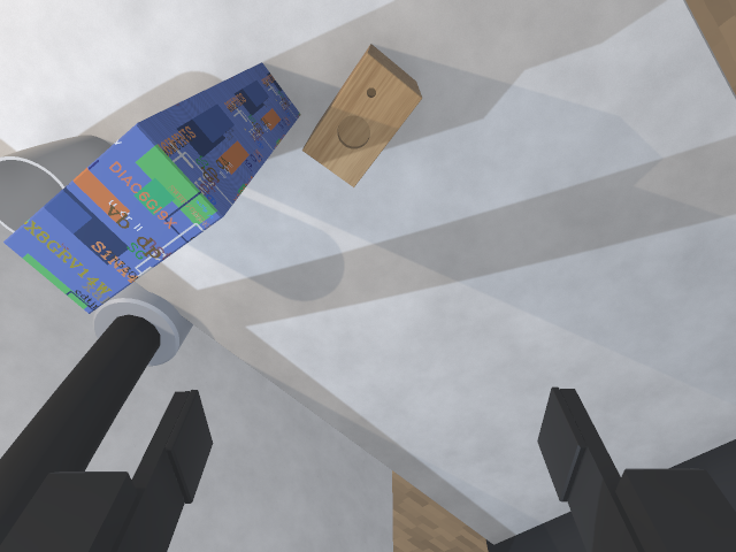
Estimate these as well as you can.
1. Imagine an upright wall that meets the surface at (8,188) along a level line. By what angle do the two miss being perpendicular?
approximately 87 deg
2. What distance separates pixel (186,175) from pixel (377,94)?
approximately 0.16 m
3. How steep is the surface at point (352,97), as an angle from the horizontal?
approximately 0 deg
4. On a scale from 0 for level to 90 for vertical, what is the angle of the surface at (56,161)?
approximately 87 deg
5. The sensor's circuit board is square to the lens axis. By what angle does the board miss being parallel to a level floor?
approximately 31 deg
